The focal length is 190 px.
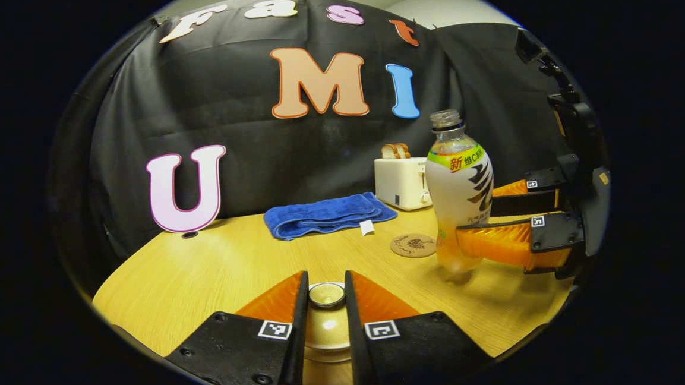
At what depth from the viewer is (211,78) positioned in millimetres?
443

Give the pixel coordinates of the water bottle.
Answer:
(460, 193)

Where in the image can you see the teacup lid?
(327, 316)

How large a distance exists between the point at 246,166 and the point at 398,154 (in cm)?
54.7

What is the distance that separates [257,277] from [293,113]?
0.583 m

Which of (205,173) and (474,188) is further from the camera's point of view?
(205,173)

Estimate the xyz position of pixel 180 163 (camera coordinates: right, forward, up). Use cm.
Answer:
(-56.3, 48.0, 11.9)

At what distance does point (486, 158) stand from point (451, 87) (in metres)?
1.277

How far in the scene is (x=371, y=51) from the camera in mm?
652

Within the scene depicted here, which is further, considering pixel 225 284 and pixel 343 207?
pixel 343 207

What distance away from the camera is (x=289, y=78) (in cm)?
53.9

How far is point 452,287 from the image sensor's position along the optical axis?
0.201 metres

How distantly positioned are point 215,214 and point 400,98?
94.8 cm

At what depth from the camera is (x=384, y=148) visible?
0.739 metres

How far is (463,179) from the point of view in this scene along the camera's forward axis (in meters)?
0.144

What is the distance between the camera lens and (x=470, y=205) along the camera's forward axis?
0.149m

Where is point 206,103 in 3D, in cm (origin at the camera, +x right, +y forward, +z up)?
(-47.1, 47.4, 36.0)

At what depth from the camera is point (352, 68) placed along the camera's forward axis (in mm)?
631
